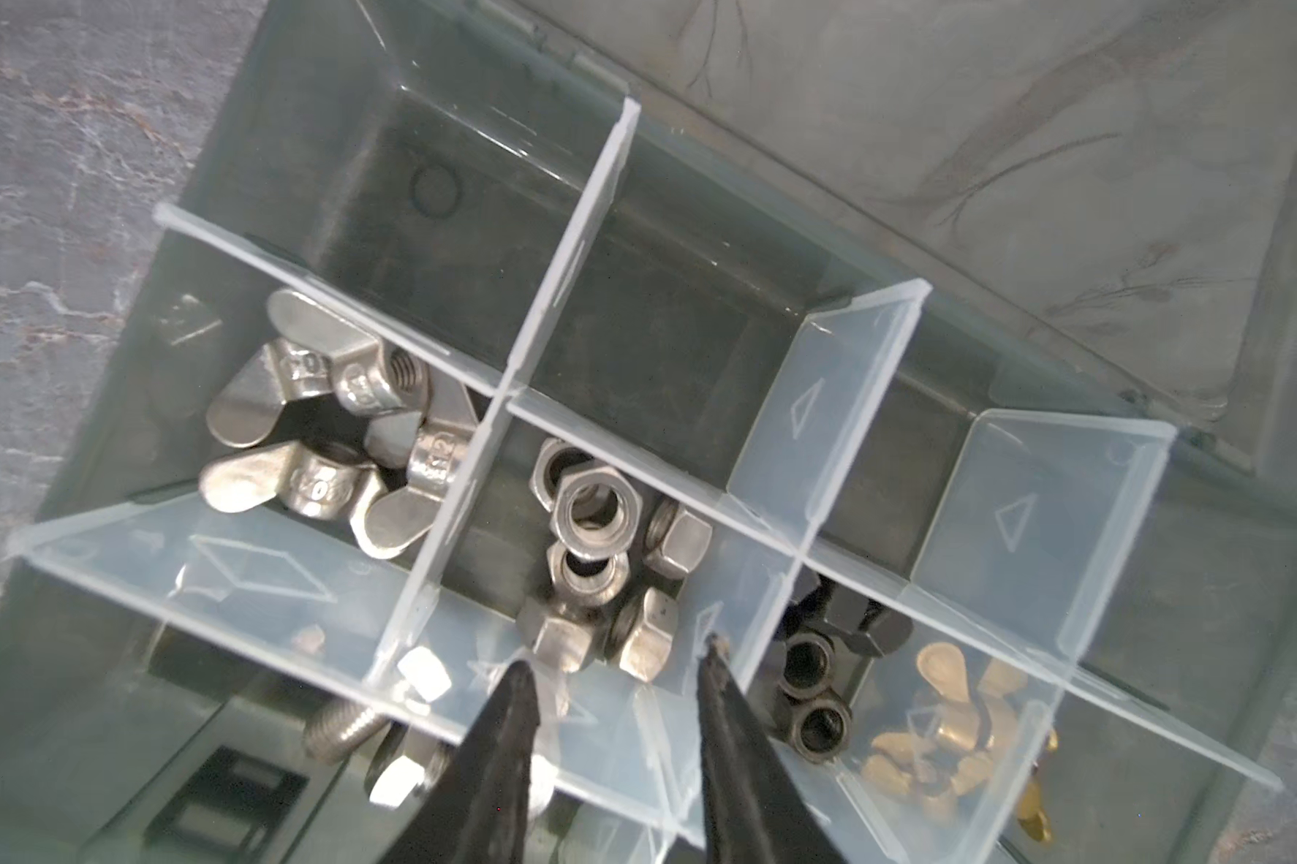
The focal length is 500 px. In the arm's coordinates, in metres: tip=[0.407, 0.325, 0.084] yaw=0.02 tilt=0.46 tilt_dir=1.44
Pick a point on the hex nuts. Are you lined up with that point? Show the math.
Hex nuts: at (596, 510)
Going straight down, the gripper lands at: (593, 587)
Offset right in the picture ≈ 0.001 m
Offset up in the picture ≈ 0.022 m
Picture right, in the arm's axes = (cos(yaw), sin(yaw)) = (cos(0.02), sin(0.02)) = (1.000, 0.020)
Picture up, in the arm's axes = (-sin(yaw), cos(yaw)) = (-0.020, 1.000)
Move = offset right × picture right + offset up × picture up = 0.001 × (1.000, 0.020) + 0.022 × (-0.020, 1.000) = (0.001, 0.022) m
Goal = tip + move = (0.407, 0.325) + (0.001, 0.022) = (0.408, 0.347) m
Length of the move = √(0.001² + 0.022²) = 0.022 m
Lined up (within 0.02 m)? 0.022 ≥ 0.02, so no
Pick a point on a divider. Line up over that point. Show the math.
Divider: at (257, 572)
Going straight down, the gripper lands at: (593, 587)
Offset right in the picture ≈ -0.081 m
Offset up in the picture ≈ 0.014 m
Picture right, in the arm's axes = (cos(yaw), sin(yaw)) = (cos(0.02), sin(0.02)) = (1.000, 0.020)
Picture up, in the arm's axes = (-sin(yaw), cos(yaw)) = (-0.020, 1.000)
Move = offset right × picture right + offset up × picture up = -0.081 × (1.000, 0.020) + 0.014 × (-0.020, 1.000) = (-0.081, 0.012) m
Goal = tip + move = (0.407, 0.325) + (-0.081, 0.012) = (0.326, 0.337) m
Length of the move = √((-0.081)² + 0.012²) = 0.082 m
Lined up before moving (within 0.02 m)? 0.082 ≥ 0.02, so no
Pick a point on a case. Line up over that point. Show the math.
Case: at (144, 411)
Going straight down, the gripper lands at: (593, 587)
Offset right in the picture ≈ -0.103 m
Offset up in the picture ≈ 0.050 m
Picture right, in the arm's axes = (cos(yaw), sin(yaw)) = (cos(0.02), sin(0.02)) = (1.000, 0.020)
Picture up, in the arm's axes = (-sin(yaw), cos(yaw)) = (-0.020, 1.000)
Move = offset right × picture right + offset up × picture up = -0.103 × (1.000, 0.020) + 0.050 × (-0.020, 1.000) = (-0.104, 0.048) m
Goal = tip + move = (0.407, 0.325) + (-0.104, 0.048) = (0.303, 0.373) m
Length of the move = √((-0.104)² + 0.048²) = 0.115 m
Lined up before moving (within 0.02 m)? 0.115 ≥ 0.02, so no
